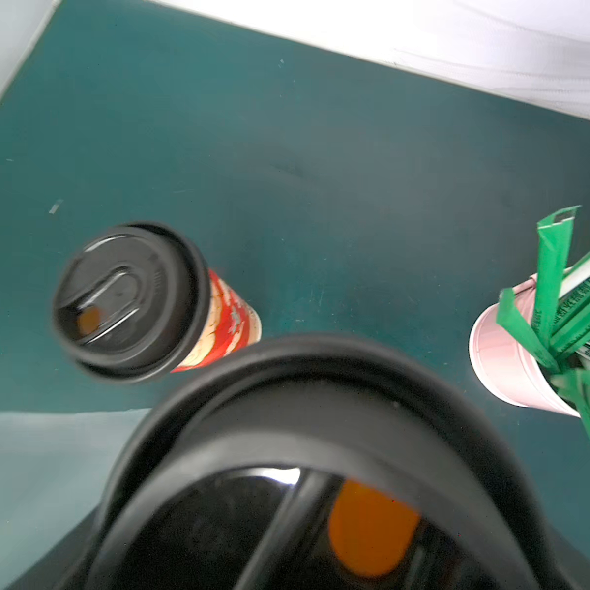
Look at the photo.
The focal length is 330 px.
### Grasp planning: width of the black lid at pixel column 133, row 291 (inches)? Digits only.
3

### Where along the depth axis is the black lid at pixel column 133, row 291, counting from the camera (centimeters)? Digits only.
17

